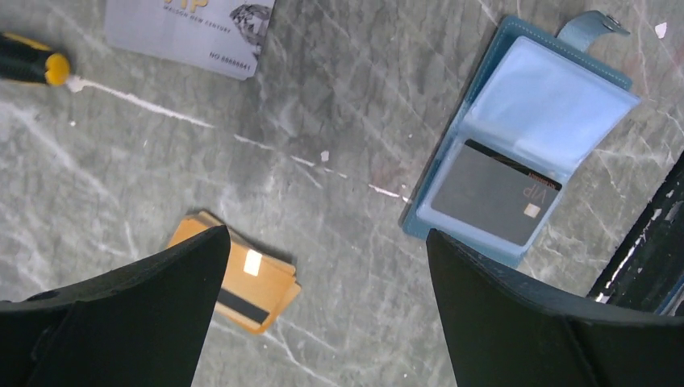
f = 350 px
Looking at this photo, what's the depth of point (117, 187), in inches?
about 9.2 inches
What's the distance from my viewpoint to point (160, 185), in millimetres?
about 236 millimetres
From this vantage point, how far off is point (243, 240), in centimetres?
about 24.8 centimetres
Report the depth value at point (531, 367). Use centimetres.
about 6.9 centimetres
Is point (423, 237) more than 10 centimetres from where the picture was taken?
yes
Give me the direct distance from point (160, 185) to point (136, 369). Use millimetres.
about 177 millimetres
